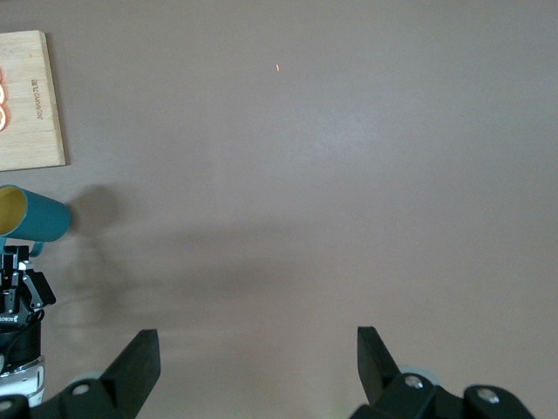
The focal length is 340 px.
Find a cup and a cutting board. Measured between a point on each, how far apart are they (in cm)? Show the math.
Cup: at (33, 217), depth ≈ 53.9 cm
Cutting board: at (30, 124), depth ≈ 61.4 cm
Offset in the image plane ≈ 18.1 cm
Depth offset = 61.4 - 53.9 = 7.5 cm
Total distance = sqrt(offset in the image plane^2 + depth offset^2) = sqrt(18.1^2 + 7.5^2) = 19.6 cm
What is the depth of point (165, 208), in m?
0.64
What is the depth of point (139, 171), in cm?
63.3
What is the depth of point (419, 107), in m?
0.61
